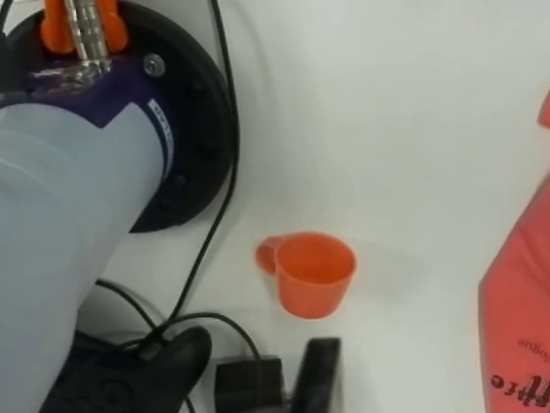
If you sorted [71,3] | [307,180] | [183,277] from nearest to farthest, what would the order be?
[71,3] → [307,180] → [183,277]

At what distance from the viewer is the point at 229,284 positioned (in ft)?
1.913

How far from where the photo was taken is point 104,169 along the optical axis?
15.33 inches

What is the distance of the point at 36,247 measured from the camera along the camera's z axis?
306 mm

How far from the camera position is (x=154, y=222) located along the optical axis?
0.548m

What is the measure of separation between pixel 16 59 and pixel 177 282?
0.644 feet

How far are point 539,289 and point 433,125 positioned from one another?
147 millimetres

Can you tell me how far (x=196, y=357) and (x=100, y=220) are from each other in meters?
0.249

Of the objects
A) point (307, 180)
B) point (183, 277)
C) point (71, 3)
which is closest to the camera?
point (71, 3)

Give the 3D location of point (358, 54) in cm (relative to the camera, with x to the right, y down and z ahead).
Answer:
(5.6, -10.1, 49.6)

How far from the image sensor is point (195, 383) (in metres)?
0.601

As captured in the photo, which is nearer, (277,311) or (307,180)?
(307,180)

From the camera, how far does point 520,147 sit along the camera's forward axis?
505 millimetres

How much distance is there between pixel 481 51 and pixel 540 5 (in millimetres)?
47

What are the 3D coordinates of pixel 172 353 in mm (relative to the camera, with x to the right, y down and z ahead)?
(-79, 115, 588)

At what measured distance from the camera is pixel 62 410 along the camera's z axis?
23.62 inches

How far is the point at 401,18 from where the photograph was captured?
19.01 inches

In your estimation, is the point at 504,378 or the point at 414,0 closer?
the point at 414,0

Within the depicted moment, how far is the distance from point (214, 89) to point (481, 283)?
24.5 centimetres

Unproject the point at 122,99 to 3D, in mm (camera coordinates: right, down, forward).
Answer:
(-85, -60, 447)

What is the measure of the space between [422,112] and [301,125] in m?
0.085

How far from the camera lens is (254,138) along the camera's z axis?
530mm
